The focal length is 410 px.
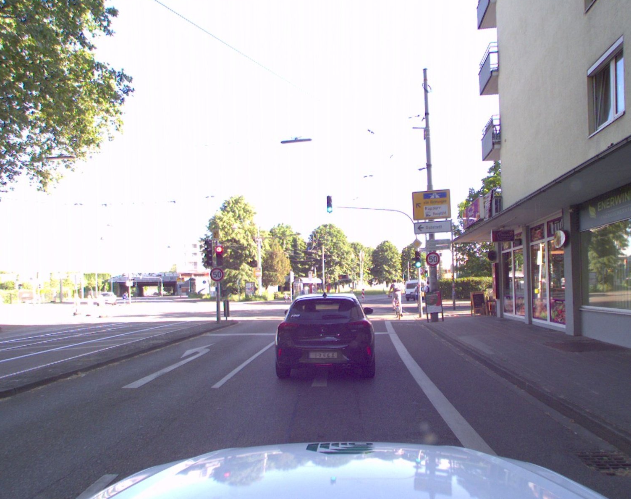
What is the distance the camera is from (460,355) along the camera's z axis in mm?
8523

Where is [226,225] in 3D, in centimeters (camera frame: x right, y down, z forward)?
(-1210, -304, 5726)

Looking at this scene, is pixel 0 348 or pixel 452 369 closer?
pixel 452 369

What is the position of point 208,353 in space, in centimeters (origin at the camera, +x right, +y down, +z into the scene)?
(-256, 249, 975)

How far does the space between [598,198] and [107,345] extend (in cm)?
1293

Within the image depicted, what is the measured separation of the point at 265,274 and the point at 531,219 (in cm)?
5343

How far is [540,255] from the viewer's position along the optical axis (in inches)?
495

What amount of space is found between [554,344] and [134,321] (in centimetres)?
1985

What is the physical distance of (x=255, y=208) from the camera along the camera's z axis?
6139 cm

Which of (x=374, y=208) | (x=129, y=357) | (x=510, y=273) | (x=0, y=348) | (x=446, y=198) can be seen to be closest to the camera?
(x=129, y=357)

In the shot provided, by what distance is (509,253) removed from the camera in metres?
15.7

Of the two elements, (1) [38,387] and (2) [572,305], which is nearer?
(1) [38,387]

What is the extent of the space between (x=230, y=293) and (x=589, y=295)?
2171 inches

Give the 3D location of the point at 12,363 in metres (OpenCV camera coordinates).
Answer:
(-6.58, 2.46, 9.00)

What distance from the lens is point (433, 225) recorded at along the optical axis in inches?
661

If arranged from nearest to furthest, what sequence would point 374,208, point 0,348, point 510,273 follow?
point 0,348 < point 510,273 < point 374,208

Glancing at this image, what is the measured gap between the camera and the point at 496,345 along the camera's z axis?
863 centimetres

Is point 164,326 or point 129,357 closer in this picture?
point 129,357

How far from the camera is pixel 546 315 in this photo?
11.5m

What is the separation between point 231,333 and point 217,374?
6.71 meters

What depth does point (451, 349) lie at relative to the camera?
9.36m

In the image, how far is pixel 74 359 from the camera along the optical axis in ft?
27.9

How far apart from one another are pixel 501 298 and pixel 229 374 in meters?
12.2
